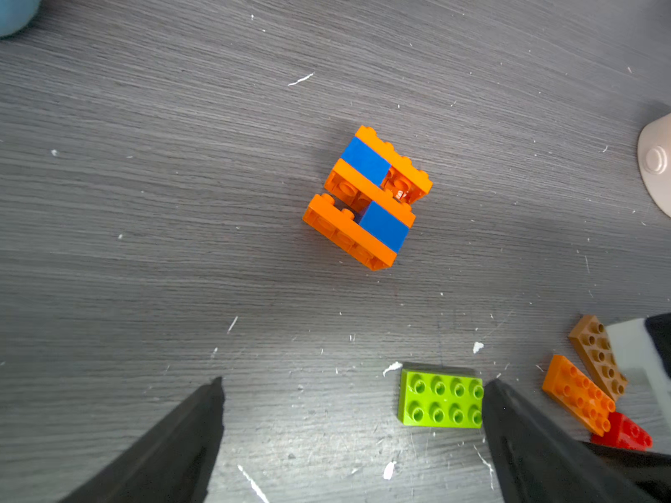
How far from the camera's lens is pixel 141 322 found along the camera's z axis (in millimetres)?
166

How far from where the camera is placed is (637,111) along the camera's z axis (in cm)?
33.8

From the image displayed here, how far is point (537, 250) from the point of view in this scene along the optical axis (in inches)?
10.06

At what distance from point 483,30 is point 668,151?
0.244 meters

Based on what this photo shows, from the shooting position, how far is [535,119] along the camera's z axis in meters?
0.282

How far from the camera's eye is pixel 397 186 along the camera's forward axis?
0.204 m

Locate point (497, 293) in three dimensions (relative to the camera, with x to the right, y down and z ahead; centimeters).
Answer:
(13.9, 3.3, 23.6)

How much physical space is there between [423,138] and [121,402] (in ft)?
0.879

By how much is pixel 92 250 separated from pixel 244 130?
11.3 cm

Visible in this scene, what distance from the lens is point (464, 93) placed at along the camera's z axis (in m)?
0.260

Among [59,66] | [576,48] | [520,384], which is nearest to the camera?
[59,66]

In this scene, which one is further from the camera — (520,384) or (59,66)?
(520,384)

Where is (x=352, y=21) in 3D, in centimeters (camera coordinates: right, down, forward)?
(1.5, -18.6, 23.7)

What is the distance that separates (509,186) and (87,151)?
32.4 cm

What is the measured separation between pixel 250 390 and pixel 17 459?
10.8 cm

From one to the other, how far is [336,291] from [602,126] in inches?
14.56

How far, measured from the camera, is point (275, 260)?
7.52 inches

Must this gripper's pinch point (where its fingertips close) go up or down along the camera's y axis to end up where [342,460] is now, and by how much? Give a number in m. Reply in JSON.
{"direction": "down", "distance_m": 0.078}

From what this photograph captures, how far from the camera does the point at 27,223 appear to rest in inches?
6.23

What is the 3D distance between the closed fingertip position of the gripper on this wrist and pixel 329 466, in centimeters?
11.6

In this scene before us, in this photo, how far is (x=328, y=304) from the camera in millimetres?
196

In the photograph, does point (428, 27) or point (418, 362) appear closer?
point (418, 362)

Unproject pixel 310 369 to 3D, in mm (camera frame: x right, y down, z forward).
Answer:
(-16, 72, 187)

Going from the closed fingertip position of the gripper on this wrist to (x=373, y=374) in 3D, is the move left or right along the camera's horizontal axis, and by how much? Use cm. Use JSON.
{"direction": "right", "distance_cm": 2.3}

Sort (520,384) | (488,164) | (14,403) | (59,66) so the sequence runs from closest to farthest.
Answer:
1. (14,403)
2. (59,66)
3. (520,384)
4. (488,164)

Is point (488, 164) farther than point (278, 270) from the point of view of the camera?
Yes

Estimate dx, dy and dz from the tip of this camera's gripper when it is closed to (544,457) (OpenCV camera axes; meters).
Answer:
(0.047, -0.001, -0.029)
